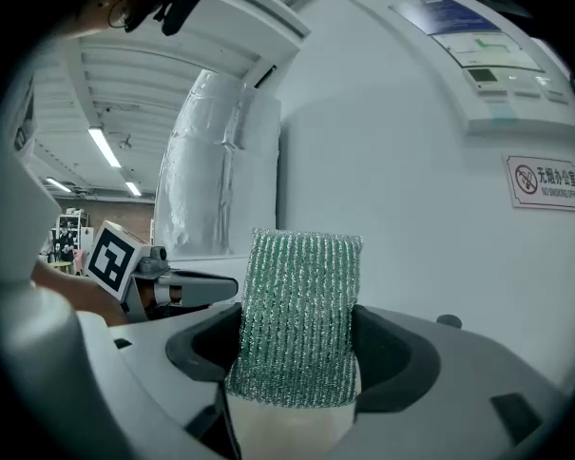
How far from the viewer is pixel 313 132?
0.480 metres

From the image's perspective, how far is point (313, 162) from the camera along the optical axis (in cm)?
47.2

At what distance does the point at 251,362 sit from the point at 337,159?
1.588 ft

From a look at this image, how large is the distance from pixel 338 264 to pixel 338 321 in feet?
0.117

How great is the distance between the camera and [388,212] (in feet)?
0.971

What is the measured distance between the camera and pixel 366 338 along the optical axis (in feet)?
0.193

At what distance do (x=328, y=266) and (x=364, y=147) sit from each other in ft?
1.336

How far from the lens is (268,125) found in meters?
0.481

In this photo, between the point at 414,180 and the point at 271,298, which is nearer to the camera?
the point at 271,298

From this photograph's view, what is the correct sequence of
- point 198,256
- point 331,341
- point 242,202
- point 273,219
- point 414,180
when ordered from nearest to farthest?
1. point 331,341
2. point 414,180
3. point 198,256
4. point 242,202
5. point 273,219

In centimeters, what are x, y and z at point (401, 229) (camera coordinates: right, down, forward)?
(25.8, -0.2, 27.1)

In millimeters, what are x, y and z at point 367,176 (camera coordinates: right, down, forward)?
(210, -144, 336)

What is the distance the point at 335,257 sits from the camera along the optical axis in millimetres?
90

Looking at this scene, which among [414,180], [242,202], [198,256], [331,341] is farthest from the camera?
[242,202]

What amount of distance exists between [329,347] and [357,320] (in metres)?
0.024

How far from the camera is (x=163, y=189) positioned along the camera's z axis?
297 mm

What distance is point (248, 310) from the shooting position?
0.078m

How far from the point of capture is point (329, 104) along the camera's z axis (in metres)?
0.428

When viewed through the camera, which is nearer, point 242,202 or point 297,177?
point 242,202

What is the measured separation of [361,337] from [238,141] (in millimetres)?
523

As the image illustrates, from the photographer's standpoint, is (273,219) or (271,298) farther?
(273,219)

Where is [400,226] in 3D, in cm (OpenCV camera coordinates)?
(25.6, -0.9, 27.3)

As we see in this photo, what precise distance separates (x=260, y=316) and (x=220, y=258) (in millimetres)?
355
